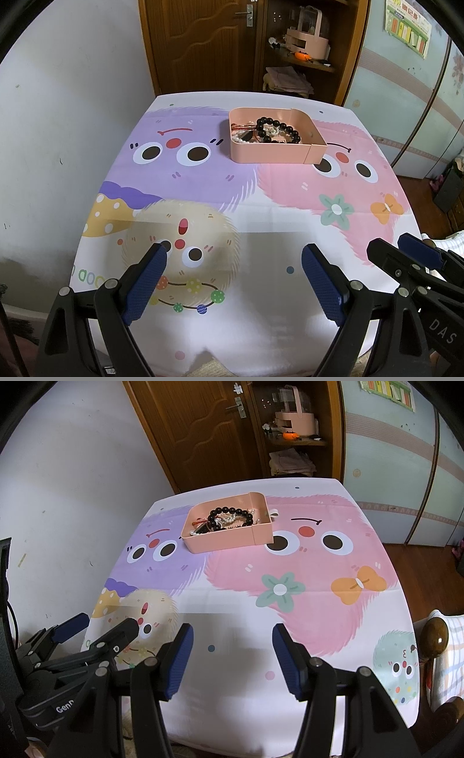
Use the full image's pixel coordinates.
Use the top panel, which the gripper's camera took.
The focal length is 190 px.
Depth to the cartoon-monster cloth located at (202,183), please. [centimetres] Roughly is fine. 31 cm
Tell me the distance from the camera to the pink tray located at (272,154). [centimetres] Roughly is fine. 32 cm
How far away from the viewer does the table located at (263,348) sit, in centimetres? Roughly is fine. 16 cm
What distance is point (164,314) from the camera at, in centimetres? Roughly is fine. 18 cm
Which is farther away in this picture, point (220,75) or point (292,163)? Point (220,75)
I'm trying to tell which is farther from the camera, point (247,223) or point (226,142). Point (226,142)
Say the depth of point (160,92). [centimetres] Roughly is fine. 141 cm
What distance separates point (322,80) from the camera, in centimetres? Roughly is fine. 88 cm
